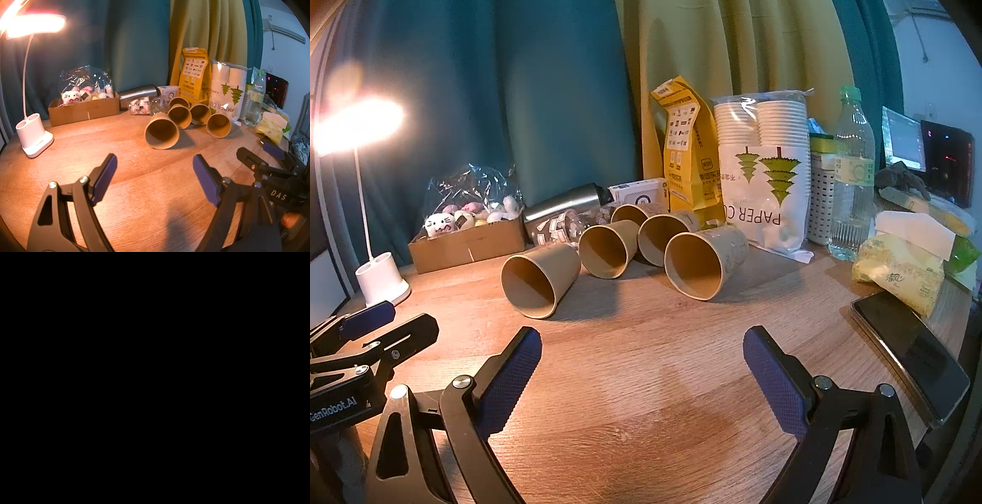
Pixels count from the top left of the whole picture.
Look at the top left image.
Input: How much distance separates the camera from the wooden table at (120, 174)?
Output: 19.1 centimetres.
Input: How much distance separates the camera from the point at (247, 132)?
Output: 33.4 centimetres.
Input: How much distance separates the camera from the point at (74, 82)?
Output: 32.6 centimetres.
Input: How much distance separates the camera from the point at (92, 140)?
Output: 26.6 centimetres.
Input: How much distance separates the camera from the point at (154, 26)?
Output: 35.8 centimetres.
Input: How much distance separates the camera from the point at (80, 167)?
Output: 18.9 centimetres.
